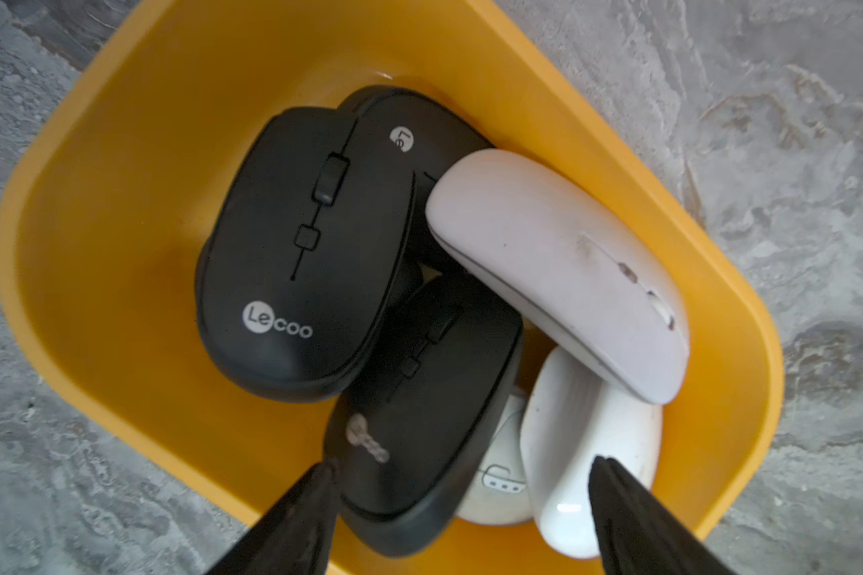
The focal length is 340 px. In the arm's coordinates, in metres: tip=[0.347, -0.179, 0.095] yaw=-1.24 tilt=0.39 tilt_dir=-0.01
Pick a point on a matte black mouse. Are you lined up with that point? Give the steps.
Matte black mouse: at (424, 415)
Spot straight below the gripper: (460, 450)
Error right in the image ≈ -0.011 m
Error up in the image ≈ 0.007 m
Image right, in the arm's axes = (cos(yaw), sin(yaw)) = (cos(-1.24), sin(-1.24)) = (0.325, -0.946)
Image up, in the arm's axes = (-sin(yaw), cos(yaw)) = (0.946, 0.325)
Move = error right · image right + error up · image up = -0.011 · (0.325, -0.946) + 0.007 · (0.946, 0.325) = (0.003, 0.013) m
New position = tip + move = (0.347, -0.179) + (0.003, 0.013) = (0.350, -0.166) m
Length of the move = √(0.003² + 0.013²) = 0.013 m
Lined up (within 0.02 m)? 0.013 < 0.02, so yes
